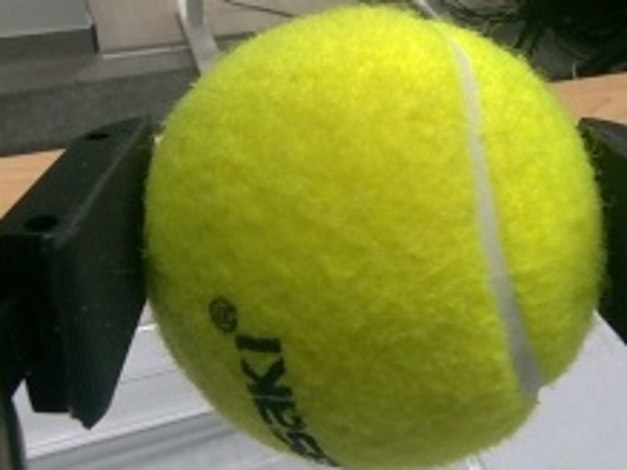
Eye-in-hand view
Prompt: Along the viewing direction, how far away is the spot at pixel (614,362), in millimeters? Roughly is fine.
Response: 293 mm

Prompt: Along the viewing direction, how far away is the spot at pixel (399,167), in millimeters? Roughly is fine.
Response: 73 mm

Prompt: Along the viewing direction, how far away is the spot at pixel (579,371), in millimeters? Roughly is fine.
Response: 287 mm

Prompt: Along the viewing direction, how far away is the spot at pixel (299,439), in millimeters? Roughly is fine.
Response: 87 mm

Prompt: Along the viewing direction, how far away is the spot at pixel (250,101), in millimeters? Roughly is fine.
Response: 80 mm

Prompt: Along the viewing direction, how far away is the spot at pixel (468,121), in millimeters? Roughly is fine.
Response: 75 mm

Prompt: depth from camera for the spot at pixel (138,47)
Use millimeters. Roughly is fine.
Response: 1699 mm

